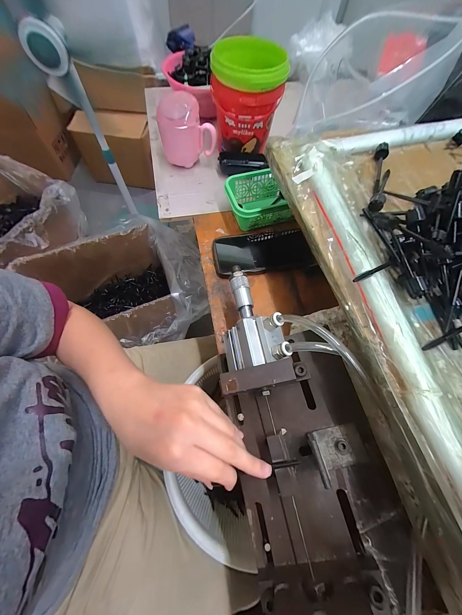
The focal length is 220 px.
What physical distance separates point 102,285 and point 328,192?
0.898 metres

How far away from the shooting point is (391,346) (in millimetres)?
177

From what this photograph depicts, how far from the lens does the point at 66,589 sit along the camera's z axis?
282 mm

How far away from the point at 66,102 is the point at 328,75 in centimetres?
184.4

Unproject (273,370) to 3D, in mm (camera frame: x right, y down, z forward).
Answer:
(39, 58, 206)

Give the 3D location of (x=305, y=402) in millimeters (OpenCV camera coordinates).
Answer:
(84, 108, 253)

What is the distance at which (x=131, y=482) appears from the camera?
1.221 feet

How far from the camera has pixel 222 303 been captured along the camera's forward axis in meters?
0.351

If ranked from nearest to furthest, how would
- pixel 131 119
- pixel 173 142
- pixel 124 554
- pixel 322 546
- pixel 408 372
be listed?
1. pixel 408 372
2. pixel 322 546
3. pixel 124 554
4. pixel 173 142
5. pixel 131 119

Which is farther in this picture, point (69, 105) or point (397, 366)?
point (69, 105)

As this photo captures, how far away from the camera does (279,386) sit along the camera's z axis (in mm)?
262

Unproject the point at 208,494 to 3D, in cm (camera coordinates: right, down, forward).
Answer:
(-4.9, 39.8, 47.3)

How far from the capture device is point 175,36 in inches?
22.80

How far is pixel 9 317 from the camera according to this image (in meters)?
0.211

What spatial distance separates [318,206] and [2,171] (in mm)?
1326

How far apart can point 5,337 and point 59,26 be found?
921 mm

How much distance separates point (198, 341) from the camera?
1.832 ft

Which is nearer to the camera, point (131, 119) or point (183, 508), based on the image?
point (183, 508)

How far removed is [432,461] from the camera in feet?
0.498

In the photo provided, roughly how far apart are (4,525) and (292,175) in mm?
412

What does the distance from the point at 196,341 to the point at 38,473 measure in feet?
1.235

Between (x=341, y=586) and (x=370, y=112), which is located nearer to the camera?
(x=341, y=586)

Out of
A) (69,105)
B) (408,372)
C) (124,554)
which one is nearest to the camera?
(408,372)
